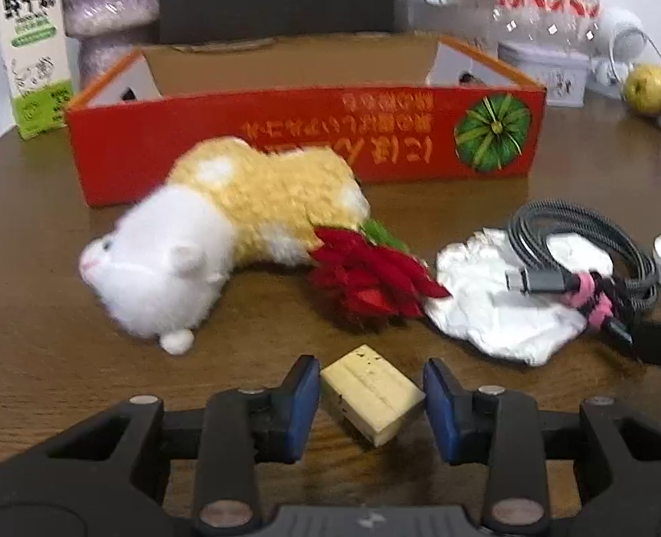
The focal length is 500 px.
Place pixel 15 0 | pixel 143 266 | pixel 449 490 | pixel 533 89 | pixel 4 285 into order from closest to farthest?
1. pixel 449 490
2. pixel 143 266
3. pixel 4 285
4. pixel 533 89
5. pixel 15 0

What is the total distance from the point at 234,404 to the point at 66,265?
21.4cm

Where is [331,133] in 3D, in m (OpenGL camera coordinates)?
(0.000, 0.085, -0.307)

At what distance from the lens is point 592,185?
33.9 centimetres

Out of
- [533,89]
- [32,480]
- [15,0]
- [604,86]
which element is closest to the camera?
[32,480]

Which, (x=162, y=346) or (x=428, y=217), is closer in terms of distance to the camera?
(x=162, y=346)

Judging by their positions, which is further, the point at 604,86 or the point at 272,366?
the point at 604,86

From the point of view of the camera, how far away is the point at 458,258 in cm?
24.5

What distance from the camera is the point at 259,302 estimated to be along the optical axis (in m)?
0.23

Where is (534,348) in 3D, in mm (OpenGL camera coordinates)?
(81, -33, -186)

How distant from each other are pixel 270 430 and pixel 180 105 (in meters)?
0.24

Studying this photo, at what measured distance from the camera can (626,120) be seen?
493 millimetres

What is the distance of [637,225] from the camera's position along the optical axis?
290 mm

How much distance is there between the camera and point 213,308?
0.23m

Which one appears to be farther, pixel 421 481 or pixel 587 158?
pixel 587 158

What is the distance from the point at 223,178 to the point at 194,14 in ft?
1.12

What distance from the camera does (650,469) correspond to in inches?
2.44

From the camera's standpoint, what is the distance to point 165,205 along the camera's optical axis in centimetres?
20.9

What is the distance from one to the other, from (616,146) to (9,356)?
511mm

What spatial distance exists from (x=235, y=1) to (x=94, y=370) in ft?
1.37

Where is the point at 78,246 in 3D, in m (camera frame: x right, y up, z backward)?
(-0.155, 0.012, -0.278)

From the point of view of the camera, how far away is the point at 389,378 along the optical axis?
0.521 feet

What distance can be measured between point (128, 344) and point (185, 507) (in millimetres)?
90
